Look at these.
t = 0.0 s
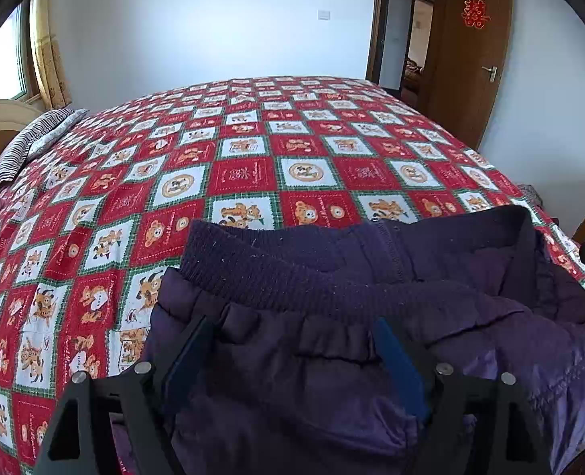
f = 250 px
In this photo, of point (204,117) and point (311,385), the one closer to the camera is point (311,385).
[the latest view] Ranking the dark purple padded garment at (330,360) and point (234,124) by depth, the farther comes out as point (234,124).
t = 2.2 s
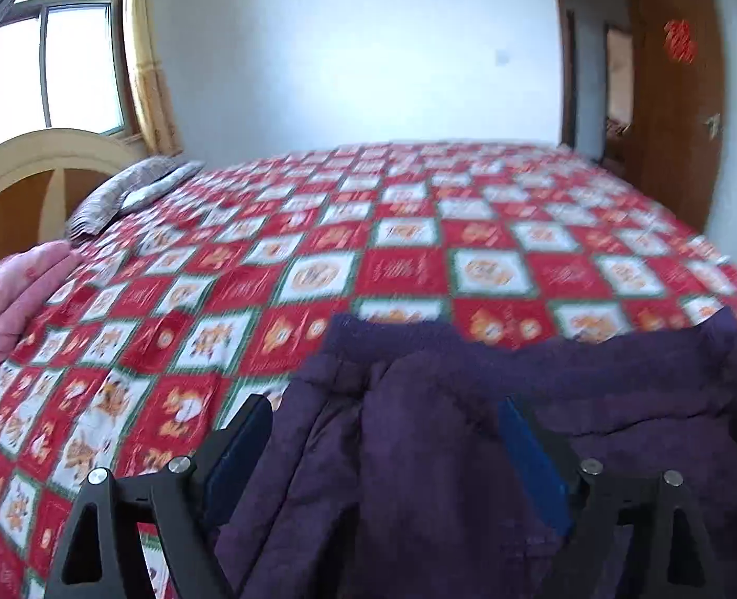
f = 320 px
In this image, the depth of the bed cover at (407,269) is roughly 34.8 centimetres.
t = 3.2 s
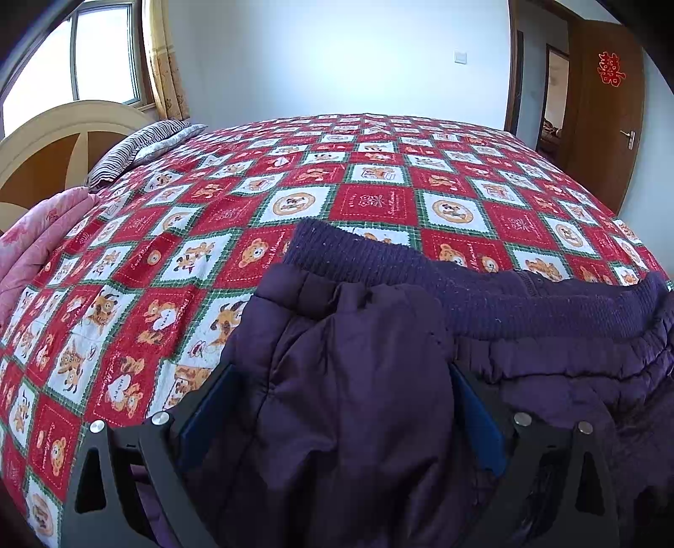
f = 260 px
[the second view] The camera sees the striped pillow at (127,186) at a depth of 91.2 centimetres.
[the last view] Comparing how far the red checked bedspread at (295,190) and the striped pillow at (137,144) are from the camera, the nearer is the red checked bedspread.
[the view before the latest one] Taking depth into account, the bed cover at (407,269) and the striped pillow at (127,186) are 118.2 centimetres apart.
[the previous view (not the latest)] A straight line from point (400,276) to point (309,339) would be 11.8 centimetres long.
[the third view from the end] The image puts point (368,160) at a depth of 39.6 centimetres.
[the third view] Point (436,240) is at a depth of 23.8 centimetres.
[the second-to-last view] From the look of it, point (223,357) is 28.1 centimetres from the camera.
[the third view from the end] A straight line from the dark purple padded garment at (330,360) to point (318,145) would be 38.3 centimetres long.
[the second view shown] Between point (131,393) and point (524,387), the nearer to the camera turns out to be point (524,387).
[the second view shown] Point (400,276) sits 33.8 centimetres from the camera.
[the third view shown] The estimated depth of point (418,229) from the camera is 25.1 centimetres.
